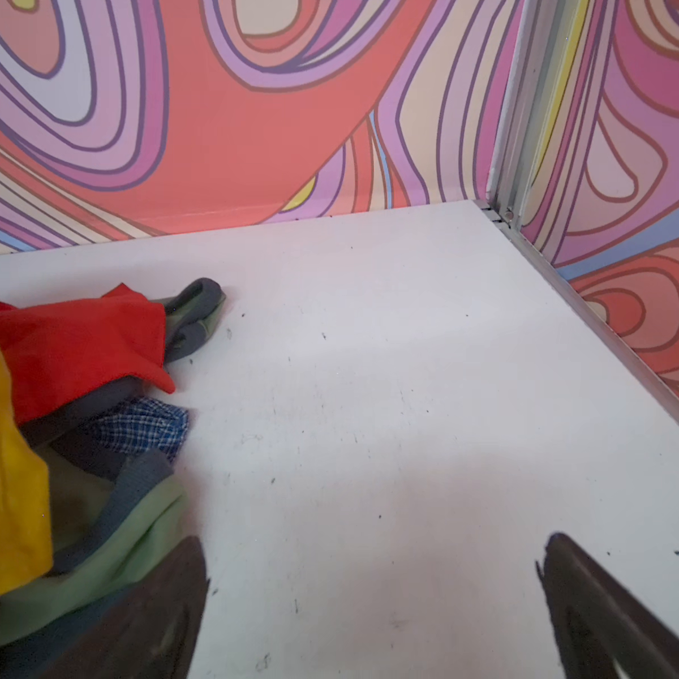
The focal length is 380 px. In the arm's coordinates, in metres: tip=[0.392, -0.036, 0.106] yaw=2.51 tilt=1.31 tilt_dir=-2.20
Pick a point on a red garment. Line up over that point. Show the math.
Red garment: pixel (75, 345)
Going straight down, the gripper lands at: (368, 654)
Offset right in the picture ≈ -0.157 m
Offset up in the picture ≈ 0.116 m
Picture right, in the arm's axes = (cos(yaw), sin(yaw)) = (cos(2.51), sin(2.51)) = (-0.807, 0.590)
Picture up, in the arm's axes = (-sin(yaw), cos(yaw)) = (-0.590, -0.807)
Move = offset right · picture right + offset up · picture up = -0.157 · (-0.807, 0.590) + 0.116 · (-0.590, -0.807) = (0.058, -0.186) m
New position = tip + move = (0.392, -0.036) + (0.058, -0.186) = (0.450, -0.222) m
Distance to move = √(0.058² + (-0.186)²) = 0.195 m
Lined up before the move (within 0.02 m)? 0.195 ≥ 0.02, so no
